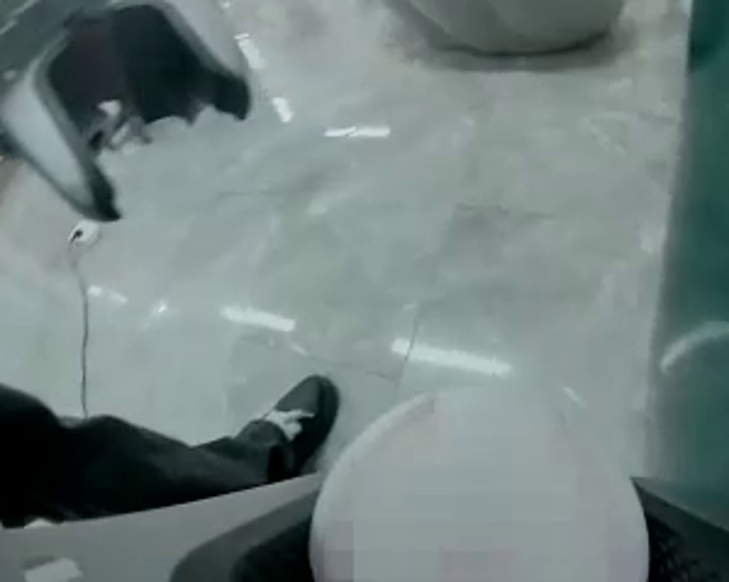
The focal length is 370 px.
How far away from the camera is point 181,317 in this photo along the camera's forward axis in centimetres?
97.6

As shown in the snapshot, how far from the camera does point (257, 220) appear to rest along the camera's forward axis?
3.379 ft

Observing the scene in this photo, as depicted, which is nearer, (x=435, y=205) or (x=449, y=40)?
(x=435, y=205)

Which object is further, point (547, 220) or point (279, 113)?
point (279, 113)

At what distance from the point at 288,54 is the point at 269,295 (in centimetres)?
133.2

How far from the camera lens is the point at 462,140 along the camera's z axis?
876mm

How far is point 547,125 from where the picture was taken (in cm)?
79.4

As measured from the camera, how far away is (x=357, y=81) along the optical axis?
1.224m

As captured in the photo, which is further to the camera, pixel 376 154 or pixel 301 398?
pixel 376 154

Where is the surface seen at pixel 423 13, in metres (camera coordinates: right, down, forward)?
(0.121, -0.842, 0.970)

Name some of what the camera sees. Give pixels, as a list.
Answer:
- cap (474, 568)

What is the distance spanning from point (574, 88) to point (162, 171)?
4.981ft

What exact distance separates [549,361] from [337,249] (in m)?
0.522

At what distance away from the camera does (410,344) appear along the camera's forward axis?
2.200ft

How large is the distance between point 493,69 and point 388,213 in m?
0.617

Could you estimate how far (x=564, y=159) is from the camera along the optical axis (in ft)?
2.369

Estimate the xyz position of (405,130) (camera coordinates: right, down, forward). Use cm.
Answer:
(9.6, -44.4, 97.9)

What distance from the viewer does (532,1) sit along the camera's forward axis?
2.517 ft
